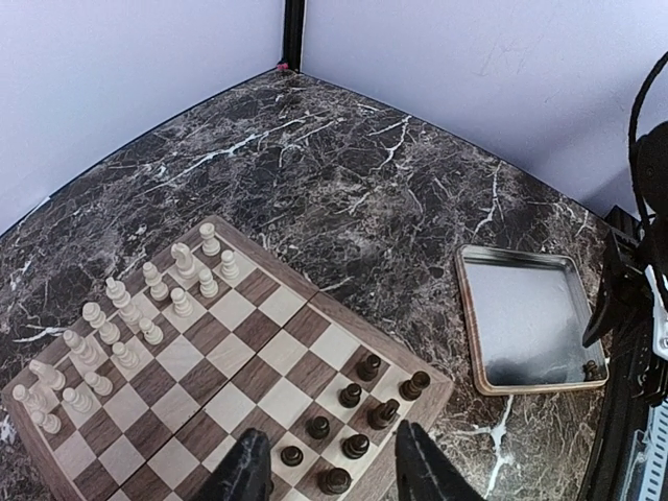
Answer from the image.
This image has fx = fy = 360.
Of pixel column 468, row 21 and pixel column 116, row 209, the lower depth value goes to pixel column 116, row 209.
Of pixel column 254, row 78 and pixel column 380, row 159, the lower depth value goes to pixel column 380, row 159.
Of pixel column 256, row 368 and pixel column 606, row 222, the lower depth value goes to pixel column 256, row 368.
